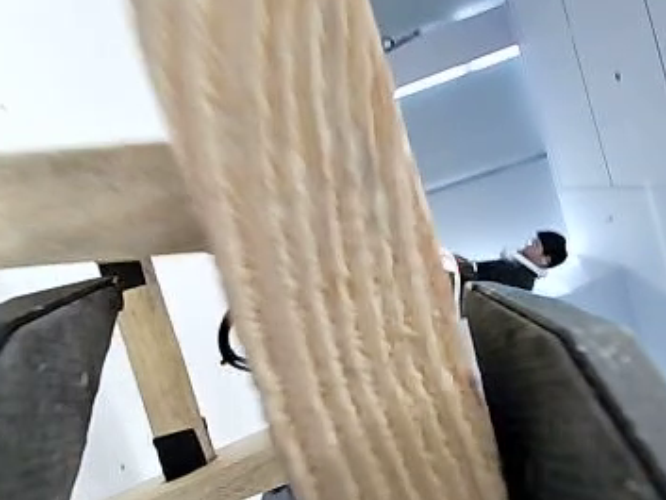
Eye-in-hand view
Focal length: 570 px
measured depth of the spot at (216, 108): 8 centimetres
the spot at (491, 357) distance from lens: 9 centimetres
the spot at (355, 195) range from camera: 8 centimetres
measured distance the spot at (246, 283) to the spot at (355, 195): 2 centimetres
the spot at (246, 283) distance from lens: 7 centimetres
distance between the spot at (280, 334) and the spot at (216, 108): 3 centimetres
